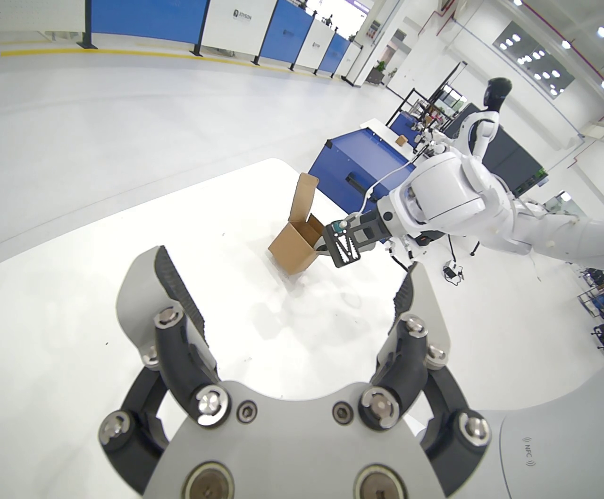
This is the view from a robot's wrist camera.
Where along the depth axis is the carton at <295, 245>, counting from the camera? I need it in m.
0.46 m.

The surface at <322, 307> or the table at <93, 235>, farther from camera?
The surface at <322, 307> is further.

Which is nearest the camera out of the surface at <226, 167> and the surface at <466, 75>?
The surface at <226, 167> is nearer the lens.

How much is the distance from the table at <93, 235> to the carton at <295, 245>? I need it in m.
Looks like 0.35 m.

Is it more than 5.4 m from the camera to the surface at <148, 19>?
no

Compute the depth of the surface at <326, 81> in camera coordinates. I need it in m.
5.54 m from the camera.

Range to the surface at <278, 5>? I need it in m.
Somewhere near 3.36 m.

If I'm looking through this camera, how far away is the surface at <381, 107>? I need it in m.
Roughly 5.47 m from the viewpoint.

